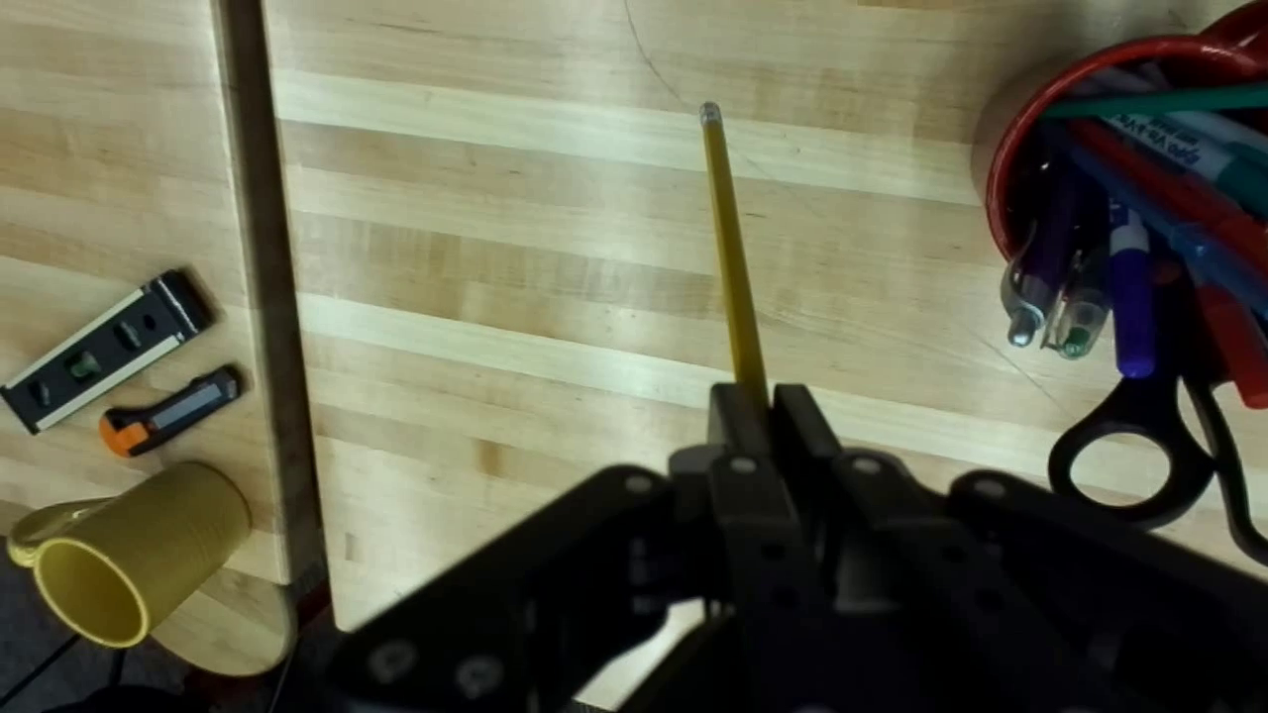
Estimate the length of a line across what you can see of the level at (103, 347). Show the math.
Physical span ≈ 4.4 cm
Opposite edges: (89, 325), (126, 380)
Apparent span = √((126 - 89)² + (380 - 325)²) = 66 px
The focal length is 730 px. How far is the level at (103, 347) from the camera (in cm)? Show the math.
Distance = focal length × physical span / apparent span = 730 × 4.4 / 66 = 48.7 cm
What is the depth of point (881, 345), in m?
0.377
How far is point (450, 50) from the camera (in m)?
0.374
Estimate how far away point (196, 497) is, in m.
0.533
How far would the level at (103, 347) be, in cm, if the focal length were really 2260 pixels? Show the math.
Distance = focal length × physical span / apparent span = 2260 × 4.4 / 66 = 150.7 cm
